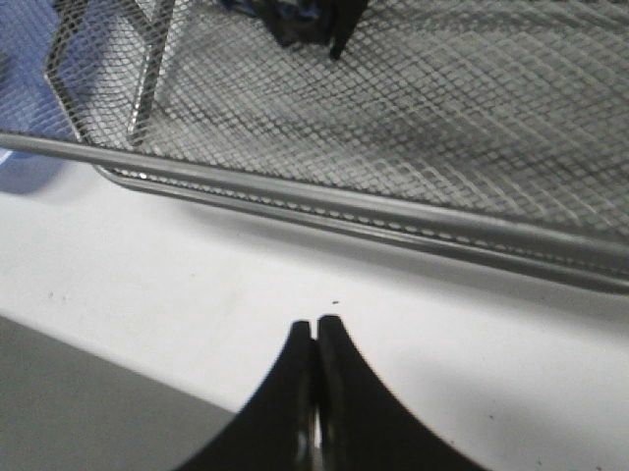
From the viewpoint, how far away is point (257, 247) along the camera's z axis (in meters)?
0.244

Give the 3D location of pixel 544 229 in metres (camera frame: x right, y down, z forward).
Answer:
(0.048, 0.001, 0.100)

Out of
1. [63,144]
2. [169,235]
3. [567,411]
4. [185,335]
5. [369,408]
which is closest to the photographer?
[369,408]

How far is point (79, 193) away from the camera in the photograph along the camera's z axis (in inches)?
11.65

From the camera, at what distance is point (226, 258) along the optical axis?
250 mm

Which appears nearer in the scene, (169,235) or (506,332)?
(506,332)

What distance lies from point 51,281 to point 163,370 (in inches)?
3.80

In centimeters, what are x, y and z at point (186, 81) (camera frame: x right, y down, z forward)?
(-7.3, -8.3, 28.2)

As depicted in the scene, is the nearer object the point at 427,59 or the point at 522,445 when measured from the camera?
the point at 522,445

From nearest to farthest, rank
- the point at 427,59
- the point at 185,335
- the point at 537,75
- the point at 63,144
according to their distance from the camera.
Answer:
the point at 63,144 → the point at 537,75 → the point at 427,59 → the point at 185,335

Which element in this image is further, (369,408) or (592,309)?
(592,309)

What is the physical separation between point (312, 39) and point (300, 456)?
0.099 meters

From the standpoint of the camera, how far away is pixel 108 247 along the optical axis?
10.98 inches

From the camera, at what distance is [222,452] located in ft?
0.210

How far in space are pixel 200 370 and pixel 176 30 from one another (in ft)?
0.625

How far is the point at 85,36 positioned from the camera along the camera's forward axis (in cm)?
22.1

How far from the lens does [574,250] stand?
0.323ft

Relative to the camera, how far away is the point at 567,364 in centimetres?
18.3

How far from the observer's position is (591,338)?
183 mm

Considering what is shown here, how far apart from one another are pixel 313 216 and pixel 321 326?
0.080m

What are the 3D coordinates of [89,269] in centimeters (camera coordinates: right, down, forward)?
(-12.7, 2.6, 27.9)

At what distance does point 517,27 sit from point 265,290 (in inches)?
6.42

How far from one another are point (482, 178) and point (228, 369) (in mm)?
146
